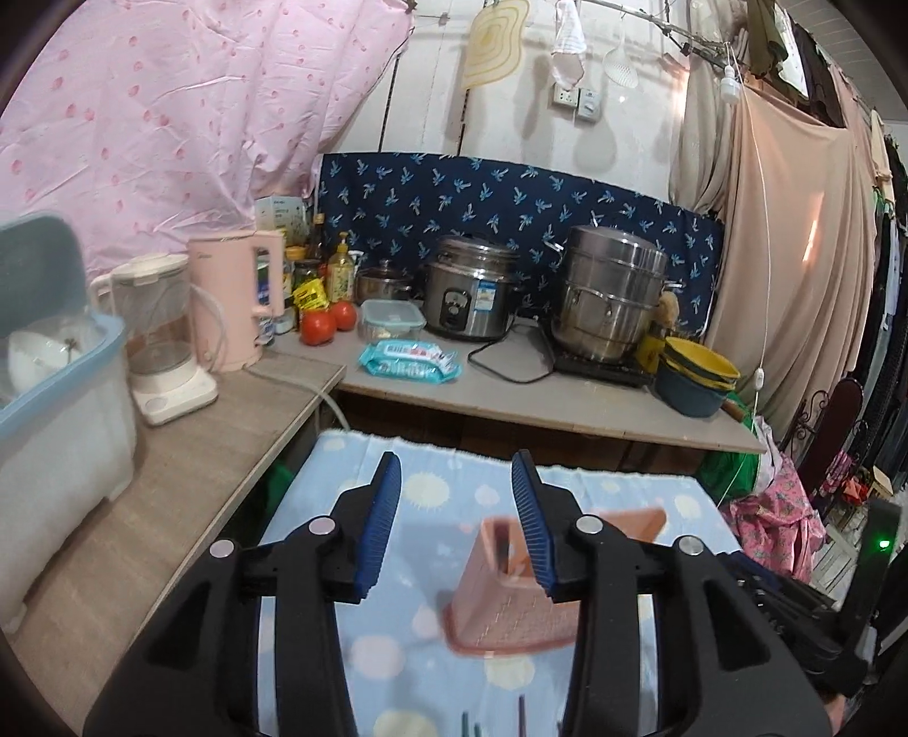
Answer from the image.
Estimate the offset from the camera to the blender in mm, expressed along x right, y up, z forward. (-447, 25, 401)
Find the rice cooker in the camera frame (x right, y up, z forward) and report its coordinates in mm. (41, 181, 854)
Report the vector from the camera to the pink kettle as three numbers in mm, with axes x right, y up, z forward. (-375, 114, 497)
